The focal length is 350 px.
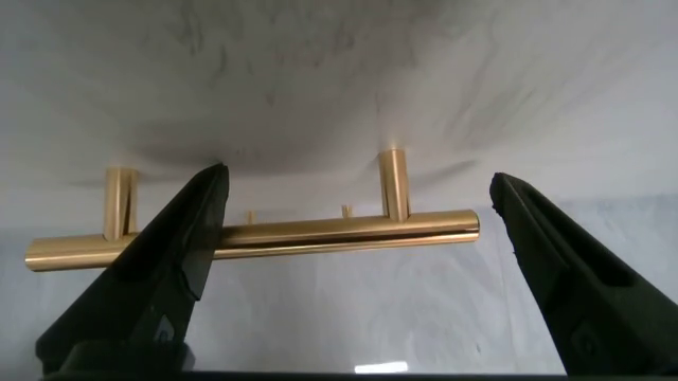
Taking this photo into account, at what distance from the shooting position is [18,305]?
482mm

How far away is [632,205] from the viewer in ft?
1.743

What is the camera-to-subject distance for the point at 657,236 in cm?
52.6

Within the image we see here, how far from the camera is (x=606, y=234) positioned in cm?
52.4

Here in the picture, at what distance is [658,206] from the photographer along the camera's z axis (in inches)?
21.07

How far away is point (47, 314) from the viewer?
18.95 inches

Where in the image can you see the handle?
[254,235]

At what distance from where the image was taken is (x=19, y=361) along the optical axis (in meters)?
0.472
